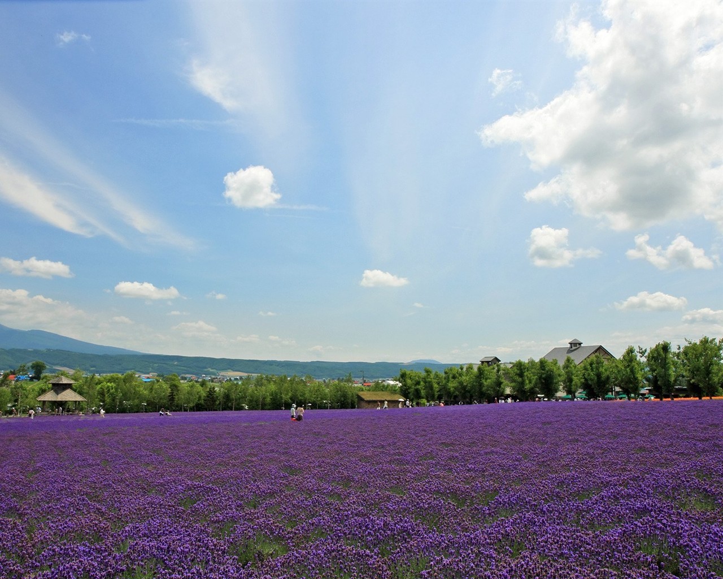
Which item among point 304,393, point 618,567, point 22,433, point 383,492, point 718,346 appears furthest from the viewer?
point 304,393

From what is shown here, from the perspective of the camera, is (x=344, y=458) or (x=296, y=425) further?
(x=296, y=425)

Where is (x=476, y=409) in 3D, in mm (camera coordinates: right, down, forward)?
(9342, 9755, 33906)

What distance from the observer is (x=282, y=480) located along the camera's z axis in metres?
9.20

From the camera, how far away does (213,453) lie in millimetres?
13711

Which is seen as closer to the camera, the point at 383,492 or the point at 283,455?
the point at 383,492

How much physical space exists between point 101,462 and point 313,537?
986 cm

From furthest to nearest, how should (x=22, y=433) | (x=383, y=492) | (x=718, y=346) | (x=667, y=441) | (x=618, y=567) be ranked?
1. (x=718, y=346)
2. (x=22, y=433)
3. (x=667, y=441)
4. (x=383, y=492)
5. (x=618, y=567)

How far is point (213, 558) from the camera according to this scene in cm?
493

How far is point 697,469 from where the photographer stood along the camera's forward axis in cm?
805

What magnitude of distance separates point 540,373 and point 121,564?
5799cm

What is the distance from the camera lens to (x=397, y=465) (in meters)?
10.5

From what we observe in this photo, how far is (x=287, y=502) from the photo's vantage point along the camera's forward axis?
287 inches

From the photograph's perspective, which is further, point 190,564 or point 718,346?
point 718,346

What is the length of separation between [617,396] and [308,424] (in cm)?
5575

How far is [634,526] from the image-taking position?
5.19 metres

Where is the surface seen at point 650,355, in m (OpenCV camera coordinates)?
(32.05, 7.30, 46.28)

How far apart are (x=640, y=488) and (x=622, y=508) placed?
1.32m

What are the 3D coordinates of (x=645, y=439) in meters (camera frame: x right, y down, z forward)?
(8.14, 4.28, 11.96)

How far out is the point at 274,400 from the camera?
241 feet

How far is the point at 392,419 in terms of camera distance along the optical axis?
27.5m

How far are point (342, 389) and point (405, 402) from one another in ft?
40.6

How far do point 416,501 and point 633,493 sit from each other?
343 cm
